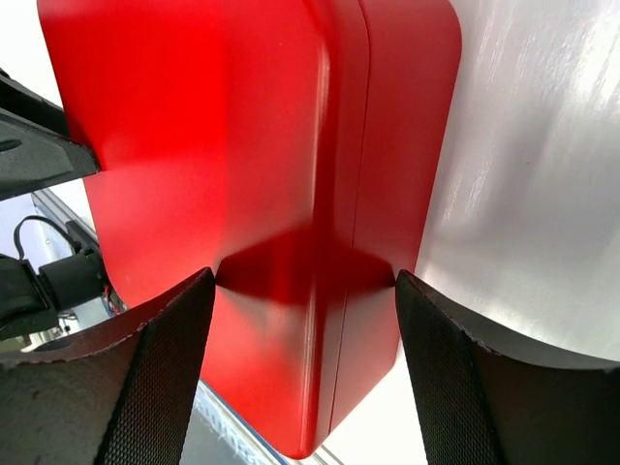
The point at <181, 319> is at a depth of 4.3 inches.
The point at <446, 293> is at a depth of 6.1 inches.
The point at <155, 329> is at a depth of 3.6 inches.
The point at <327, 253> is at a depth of 4.1 inches.
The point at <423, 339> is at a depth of 4.4 inches.
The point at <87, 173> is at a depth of 7.7 inches.
